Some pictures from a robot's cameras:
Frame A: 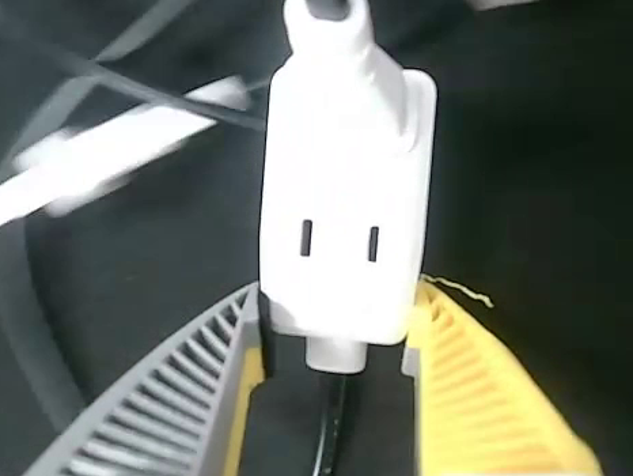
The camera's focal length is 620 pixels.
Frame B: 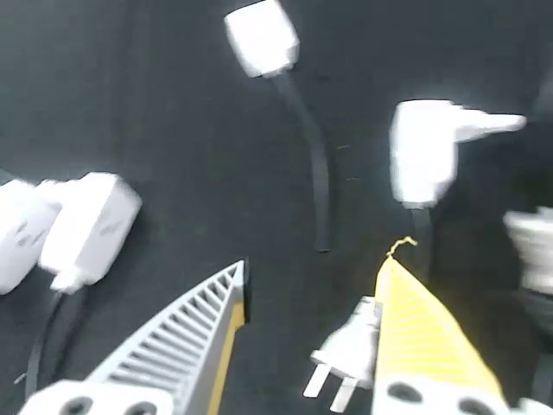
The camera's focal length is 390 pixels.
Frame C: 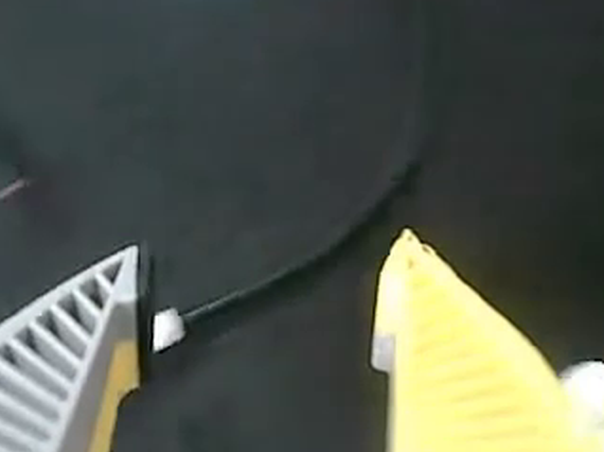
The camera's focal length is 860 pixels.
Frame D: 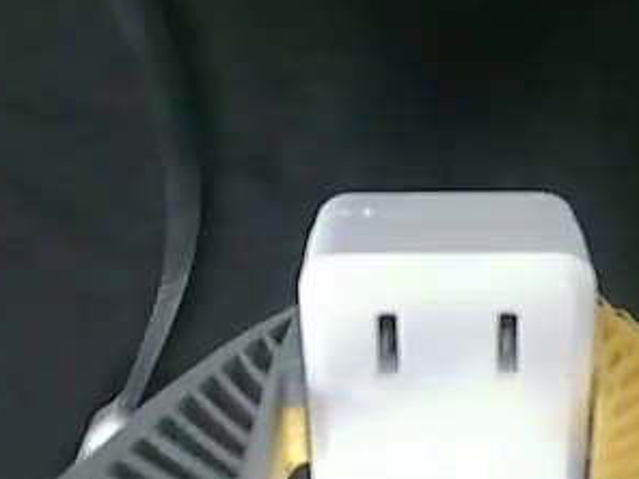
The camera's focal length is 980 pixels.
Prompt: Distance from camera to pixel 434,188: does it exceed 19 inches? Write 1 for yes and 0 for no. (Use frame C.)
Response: 0

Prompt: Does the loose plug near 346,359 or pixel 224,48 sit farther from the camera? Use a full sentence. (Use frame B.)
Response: Of the two, the loose plug near 346,359 and pixel 224,48, the farther is pixel 224,48.

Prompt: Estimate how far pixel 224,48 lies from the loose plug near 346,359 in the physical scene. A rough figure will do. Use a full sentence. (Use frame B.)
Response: As the crow flies, the loose plug near 346,359 to pixel 224,48 is 9 inches.

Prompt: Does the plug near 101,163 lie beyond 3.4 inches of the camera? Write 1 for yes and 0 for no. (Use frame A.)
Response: 1

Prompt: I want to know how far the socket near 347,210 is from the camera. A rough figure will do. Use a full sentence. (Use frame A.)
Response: Seen from the camera, the socket near 347,210 lies at a depth of 4 inches.

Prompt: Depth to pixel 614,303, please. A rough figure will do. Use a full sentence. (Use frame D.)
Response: Pixel 614,303 lies at roughly 7 inches from the camera.

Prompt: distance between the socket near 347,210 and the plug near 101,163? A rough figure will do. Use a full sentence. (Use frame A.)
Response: The estimated distance from the plug near 101,163 to the socket near 347,210 is 3 inches.

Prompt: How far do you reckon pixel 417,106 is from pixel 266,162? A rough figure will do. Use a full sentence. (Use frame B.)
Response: Pixel 417,106 and pixel 266,162 are 4 inches apart.

